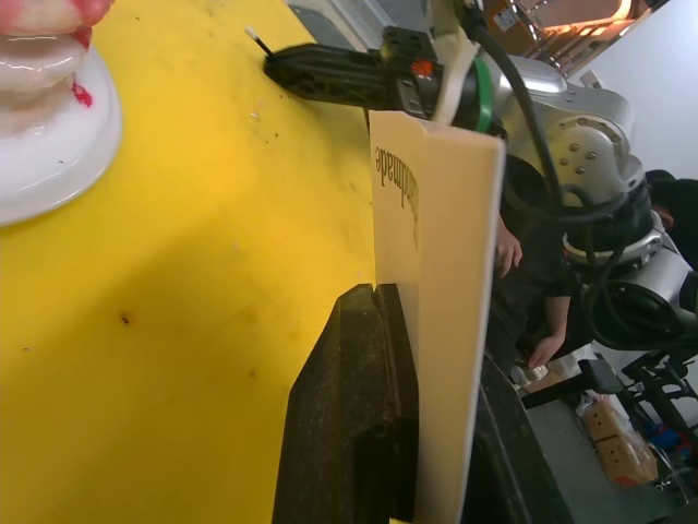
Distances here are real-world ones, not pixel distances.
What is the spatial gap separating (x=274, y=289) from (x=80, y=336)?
0.071 m

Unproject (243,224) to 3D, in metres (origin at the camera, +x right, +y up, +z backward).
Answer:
(-0.043, 0.015, -0.173)

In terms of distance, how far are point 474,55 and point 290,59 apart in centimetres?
10.7

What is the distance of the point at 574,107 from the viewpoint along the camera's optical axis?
264 millimetres

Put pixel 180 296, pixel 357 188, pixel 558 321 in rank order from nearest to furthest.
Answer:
pixel 180 296, pixel 357 188, pixel 558 321

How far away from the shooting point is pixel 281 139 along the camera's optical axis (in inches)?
9.16

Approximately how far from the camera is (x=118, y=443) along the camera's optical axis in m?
0.100

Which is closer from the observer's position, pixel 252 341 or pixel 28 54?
pixel 28 54

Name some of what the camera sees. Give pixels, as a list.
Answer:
- matchbox [441,274]

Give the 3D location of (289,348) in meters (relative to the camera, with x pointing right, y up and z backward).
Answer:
(-0.022, -0.031, -0.155)

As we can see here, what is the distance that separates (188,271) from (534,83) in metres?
0.238

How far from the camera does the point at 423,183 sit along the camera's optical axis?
0.059 meters

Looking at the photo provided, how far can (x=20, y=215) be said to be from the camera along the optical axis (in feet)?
0.337

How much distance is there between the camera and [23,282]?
105 millimetres

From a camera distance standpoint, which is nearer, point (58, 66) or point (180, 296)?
point (58, 66)

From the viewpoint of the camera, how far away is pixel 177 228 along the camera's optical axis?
0.147 m

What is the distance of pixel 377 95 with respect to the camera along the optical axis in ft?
0.864
